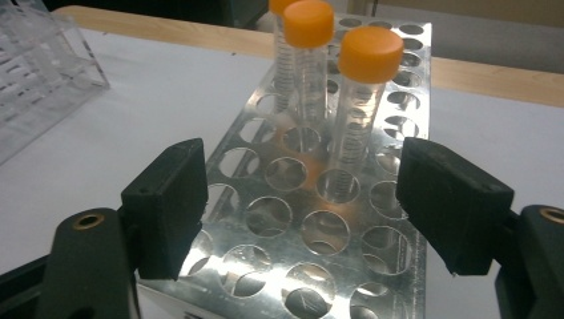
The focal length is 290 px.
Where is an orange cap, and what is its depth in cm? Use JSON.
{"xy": [370, 44], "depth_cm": 9.6}
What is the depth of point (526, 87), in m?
0.326
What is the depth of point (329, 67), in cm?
19.2
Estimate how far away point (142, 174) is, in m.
0.075
